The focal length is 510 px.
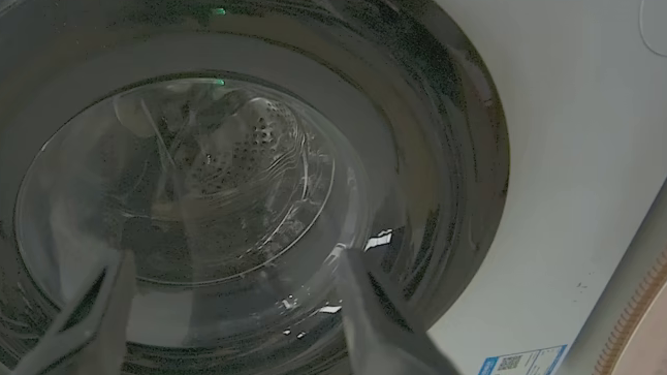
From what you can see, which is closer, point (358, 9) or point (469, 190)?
point (358, 9)

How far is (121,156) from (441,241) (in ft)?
0.944

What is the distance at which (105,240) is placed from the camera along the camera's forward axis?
1.453 ft

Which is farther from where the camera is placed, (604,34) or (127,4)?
(604,34)

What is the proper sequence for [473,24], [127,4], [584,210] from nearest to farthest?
[127,4], [473,24], [584,210]

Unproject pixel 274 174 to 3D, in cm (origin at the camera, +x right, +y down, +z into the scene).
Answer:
(-5.5, -1.3, 46.7)

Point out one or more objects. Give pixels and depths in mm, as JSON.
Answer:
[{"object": "basket", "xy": [666, 322], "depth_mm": 451}]

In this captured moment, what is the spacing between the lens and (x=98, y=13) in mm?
283

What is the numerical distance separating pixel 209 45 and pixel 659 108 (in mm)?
417

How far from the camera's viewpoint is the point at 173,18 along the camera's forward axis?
11.66 inches

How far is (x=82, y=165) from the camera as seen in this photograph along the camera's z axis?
38.0 centimetres

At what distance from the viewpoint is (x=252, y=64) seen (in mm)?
335

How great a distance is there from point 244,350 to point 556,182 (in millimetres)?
350

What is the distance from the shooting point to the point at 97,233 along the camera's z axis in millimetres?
434

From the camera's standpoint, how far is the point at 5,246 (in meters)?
0.361

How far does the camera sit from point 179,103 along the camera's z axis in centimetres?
40.1

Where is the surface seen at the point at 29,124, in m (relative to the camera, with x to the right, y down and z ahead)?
(-0.200, -0.044, 0.311)

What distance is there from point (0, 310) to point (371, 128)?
34.5cm
